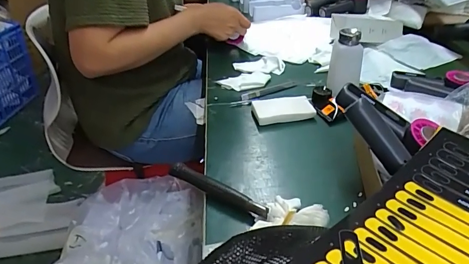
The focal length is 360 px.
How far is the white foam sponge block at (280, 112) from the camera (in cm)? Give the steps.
Endpoints: (253, 114), (313, 107)
Actual span ≈ 10.8 cm
Apparent span = √((313 − 253)² + (114 − 107)²) = 60 px
Distance = focal length × actual span / apparent span = 360 × 10.8 / 60 = 64.8 cm
